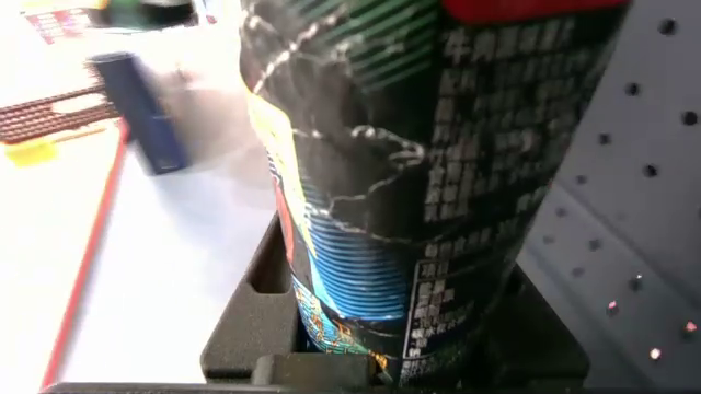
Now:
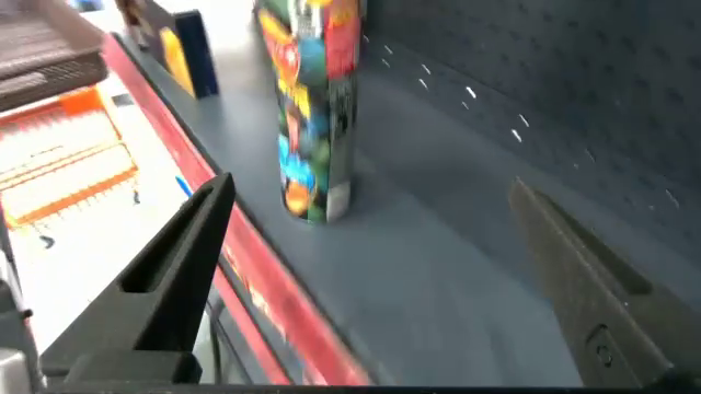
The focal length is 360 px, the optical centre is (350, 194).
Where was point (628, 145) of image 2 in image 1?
out of view
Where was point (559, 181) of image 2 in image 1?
out of view
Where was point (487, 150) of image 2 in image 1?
out of view
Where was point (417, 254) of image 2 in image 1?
out of view
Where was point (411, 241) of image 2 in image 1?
out of view
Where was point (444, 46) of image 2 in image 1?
[571, 180]
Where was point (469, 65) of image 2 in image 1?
[630, 249]
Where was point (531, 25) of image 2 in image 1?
out of view
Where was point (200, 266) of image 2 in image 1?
on the gripper
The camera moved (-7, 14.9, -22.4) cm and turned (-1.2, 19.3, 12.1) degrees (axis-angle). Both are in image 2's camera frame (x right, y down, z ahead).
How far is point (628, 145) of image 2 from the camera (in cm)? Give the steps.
In image 1: out of view, so can't triangulate
Depth by eye ~ 31.7 cm
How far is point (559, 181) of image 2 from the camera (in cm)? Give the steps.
In image 1: out of view, so can't triangulate
Depth by eye ~ 37.3 cm
